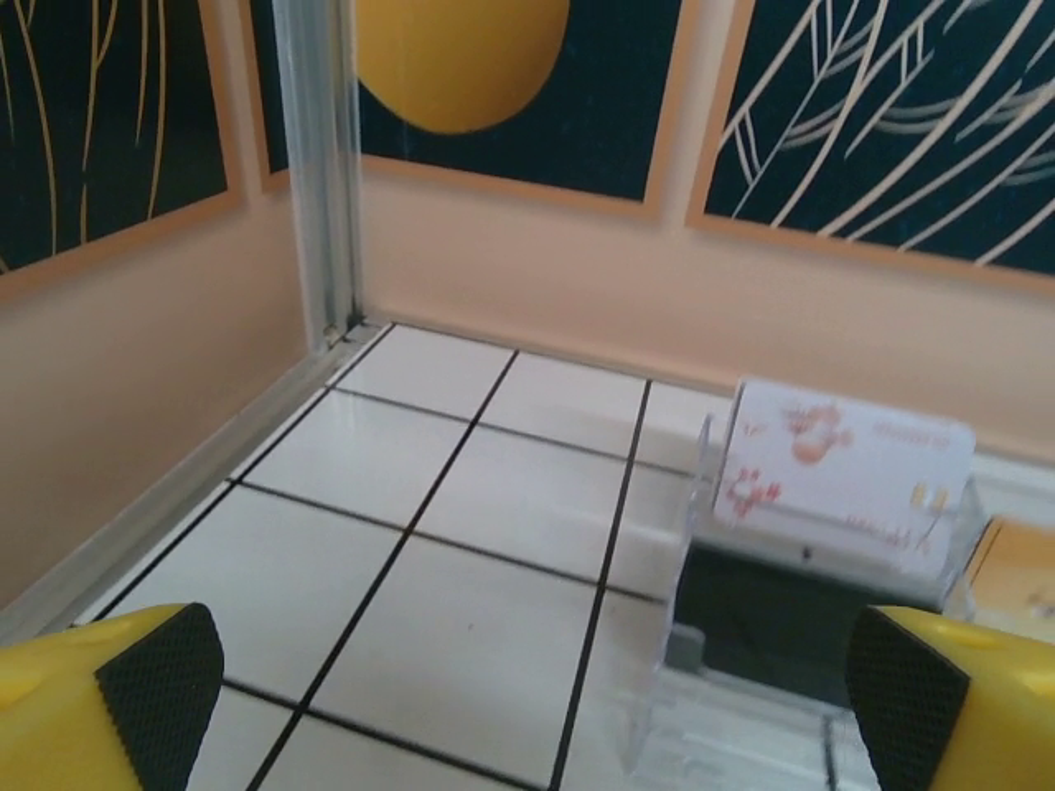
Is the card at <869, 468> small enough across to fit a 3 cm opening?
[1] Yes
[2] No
[2]

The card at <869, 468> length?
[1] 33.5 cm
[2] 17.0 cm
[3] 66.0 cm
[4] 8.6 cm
[4]

